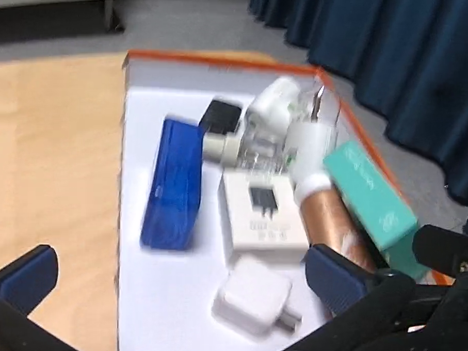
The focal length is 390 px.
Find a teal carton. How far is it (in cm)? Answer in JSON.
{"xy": [370, 200], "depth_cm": 24.2}
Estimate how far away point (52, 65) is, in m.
0.418
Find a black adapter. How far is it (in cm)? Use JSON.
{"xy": [223, 117], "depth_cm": 36.9}
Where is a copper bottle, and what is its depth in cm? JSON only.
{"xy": [331, 221], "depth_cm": 26.6}
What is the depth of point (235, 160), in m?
0.334
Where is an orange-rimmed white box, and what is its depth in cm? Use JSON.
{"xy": [220, 59], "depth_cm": 39.1}
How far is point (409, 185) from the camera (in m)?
0.923
